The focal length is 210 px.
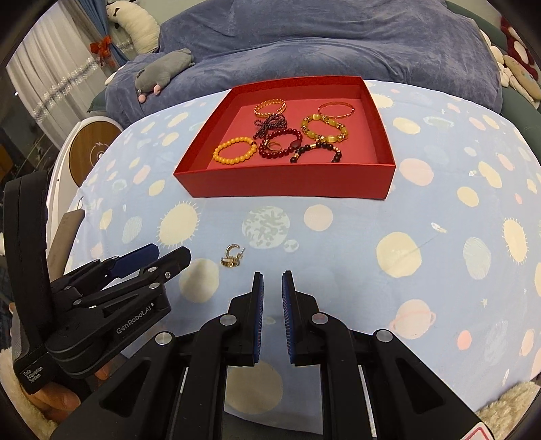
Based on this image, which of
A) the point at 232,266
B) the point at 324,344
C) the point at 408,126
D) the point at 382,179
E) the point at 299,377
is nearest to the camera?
the point at 324,344

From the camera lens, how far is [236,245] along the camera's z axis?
21.5 cm

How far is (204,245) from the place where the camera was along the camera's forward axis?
0.738ft

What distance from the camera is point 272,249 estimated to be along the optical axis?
0.204 meters

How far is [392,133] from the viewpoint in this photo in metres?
0.248

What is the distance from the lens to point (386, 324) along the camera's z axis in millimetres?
142

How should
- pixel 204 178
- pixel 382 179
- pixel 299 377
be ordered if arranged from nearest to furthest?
pixel 299 377 < pixel 382 179 < pixel 204 178

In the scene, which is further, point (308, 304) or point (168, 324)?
point (168, 324)

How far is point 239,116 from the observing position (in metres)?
0.349

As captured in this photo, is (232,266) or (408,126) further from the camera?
(408,126)

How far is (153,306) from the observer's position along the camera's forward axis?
3.97 inches

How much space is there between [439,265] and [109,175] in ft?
2.128

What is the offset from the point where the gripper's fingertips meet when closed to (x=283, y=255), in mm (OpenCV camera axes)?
(10, -10, 68)

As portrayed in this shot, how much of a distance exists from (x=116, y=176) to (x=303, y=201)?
0.439m

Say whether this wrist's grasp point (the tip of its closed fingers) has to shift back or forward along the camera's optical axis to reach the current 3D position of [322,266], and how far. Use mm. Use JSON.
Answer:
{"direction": "forward", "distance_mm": 54}

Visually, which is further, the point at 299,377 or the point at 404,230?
the point at 404,230

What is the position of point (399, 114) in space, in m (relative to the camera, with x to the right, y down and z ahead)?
(0.216, -0.191, 0.268)

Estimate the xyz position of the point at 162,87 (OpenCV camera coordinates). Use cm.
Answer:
(-60.1, -77.2, 84.6)

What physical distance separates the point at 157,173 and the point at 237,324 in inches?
13.56

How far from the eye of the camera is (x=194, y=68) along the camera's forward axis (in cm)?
89.0

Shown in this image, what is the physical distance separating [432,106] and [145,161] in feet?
1.961

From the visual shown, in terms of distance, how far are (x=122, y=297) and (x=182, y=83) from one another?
1.133 meters

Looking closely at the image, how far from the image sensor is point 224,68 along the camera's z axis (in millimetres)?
764

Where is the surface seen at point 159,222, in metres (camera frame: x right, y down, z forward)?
(-0.155, -0.007, 0.261)

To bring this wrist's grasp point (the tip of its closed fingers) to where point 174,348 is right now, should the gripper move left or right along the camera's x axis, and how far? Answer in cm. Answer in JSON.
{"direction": "left", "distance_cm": 3.7}

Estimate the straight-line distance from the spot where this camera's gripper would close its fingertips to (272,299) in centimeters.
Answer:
5.6

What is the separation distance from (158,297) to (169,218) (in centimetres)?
18.0
